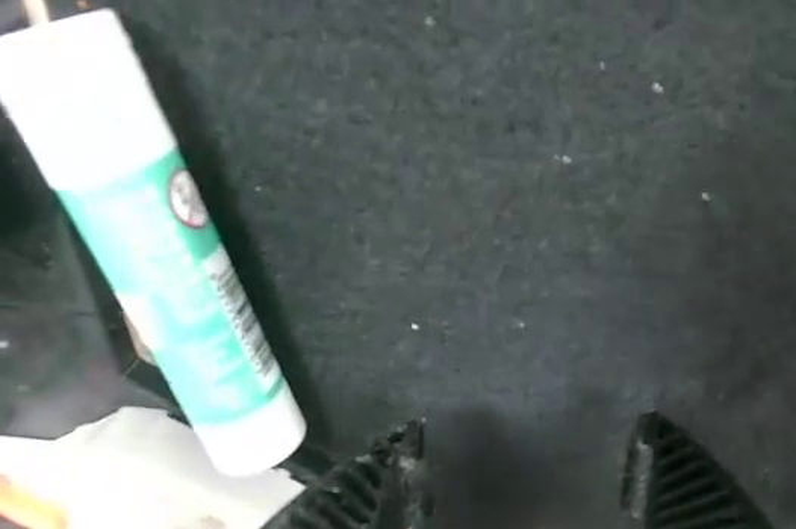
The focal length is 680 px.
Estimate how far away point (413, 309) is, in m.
0.130
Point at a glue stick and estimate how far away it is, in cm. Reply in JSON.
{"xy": [165, 256], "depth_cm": 11.3}
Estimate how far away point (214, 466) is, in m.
0.150
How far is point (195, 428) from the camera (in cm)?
13.3
